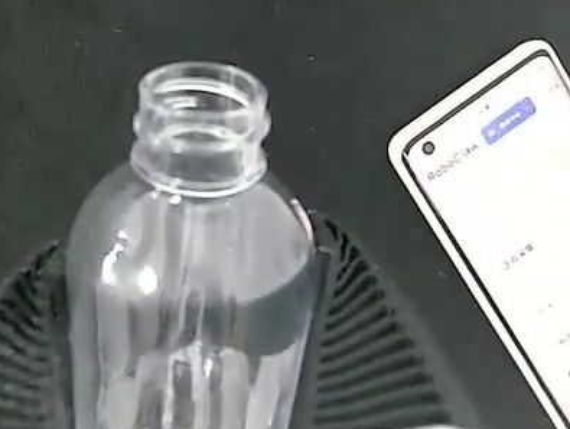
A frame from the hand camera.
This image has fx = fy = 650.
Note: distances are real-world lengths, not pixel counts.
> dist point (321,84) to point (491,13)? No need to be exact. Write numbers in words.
Three inches
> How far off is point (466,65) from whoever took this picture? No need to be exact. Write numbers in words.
Ten inches
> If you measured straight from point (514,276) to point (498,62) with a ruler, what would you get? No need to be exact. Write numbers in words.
Three inches
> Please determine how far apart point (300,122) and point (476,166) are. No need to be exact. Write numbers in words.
Three inches
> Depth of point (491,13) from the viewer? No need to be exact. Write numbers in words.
Ten inches
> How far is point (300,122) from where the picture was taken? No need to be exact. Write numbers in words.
Ten inches
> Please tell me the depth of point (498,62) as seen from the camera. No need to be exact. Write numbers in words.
Ten inches
